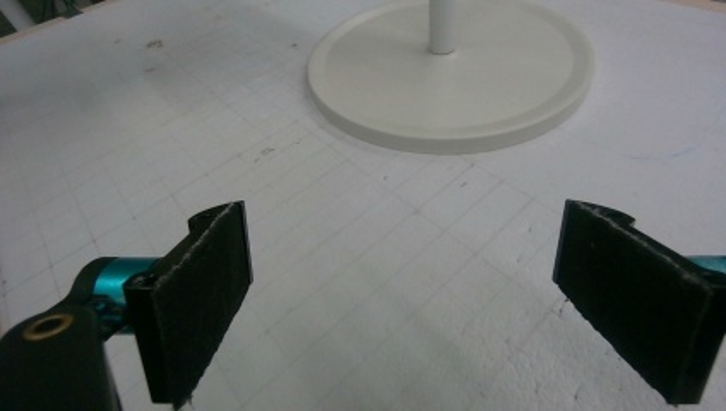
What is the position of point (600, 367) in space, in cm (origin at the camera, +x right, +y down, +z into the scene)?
(8.9, 6.0, 13.8)

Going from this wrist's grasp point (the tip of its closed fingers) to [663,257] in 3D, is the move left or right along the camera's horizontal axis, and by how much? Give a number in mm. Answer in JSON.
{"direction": "right", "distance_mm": 45}

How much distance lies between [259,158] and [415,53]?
14.2 centimetres

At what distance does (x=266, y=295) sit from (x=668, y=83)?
0.929ft

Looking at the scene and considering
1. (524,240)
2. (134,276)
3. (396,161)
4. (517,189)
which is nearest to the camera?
(134,276)

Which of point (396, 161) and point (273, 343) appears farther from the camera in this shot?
point (396, 161)

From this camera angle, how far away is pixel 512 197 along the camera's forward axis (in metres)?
0.20

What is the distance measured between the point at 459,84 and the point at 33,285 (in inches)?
10.85

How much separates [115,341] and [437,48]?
267 millimetres

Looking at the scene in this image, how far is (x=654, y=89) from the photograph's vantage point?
0.782ft

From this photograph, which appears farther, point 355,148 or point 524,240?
point 355,148

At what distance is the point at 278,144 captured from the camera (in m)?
0.25

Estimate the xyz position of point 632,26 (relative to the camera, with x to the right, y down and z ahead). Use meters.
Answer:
(0.214, -0.142, 0.291)

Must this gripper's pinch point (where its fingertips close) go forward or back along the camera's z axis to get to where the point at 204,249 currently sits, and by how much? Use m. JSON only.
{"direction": "back", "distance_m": 0.035}

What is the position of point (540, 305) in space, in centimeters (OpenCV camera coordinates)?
(7.5, 4.2, 15.6)

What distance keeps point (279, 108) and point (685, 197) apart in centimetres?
24.9

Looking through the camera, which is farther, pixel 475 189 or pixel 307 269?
pixel 475 189

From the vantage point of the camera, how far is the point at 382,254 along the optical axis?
18.2cm

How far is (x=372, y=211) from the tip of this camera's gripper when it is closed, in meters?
0.09

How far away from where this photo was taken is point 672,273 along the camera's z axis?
0.06 m

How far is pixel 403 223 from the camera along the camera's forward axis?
0.19 m

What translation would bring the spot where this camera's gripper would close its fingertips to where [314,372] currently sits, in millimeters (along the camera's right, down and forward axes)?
(-28, 59, 37)

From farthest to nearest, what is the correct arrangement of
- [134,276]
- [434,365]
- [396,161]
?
[396,161] > [434,365] > [134,276]

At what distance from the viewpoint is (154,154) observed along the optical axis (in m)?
0.26

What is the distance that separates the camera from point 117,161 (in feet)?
0.85

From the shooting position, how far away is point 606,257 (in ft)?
0.26

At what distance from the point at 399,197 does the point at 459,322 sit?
7.5 centimetres
